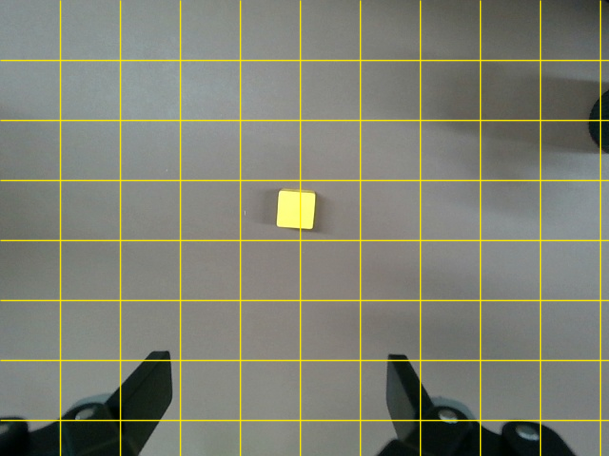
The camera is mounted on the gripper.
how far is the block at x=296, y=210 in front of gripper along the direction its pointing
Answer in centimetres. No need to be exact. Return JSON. {"result_cm": 34}
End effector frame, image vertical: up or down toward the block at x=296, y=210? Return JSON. {"result": "up"}
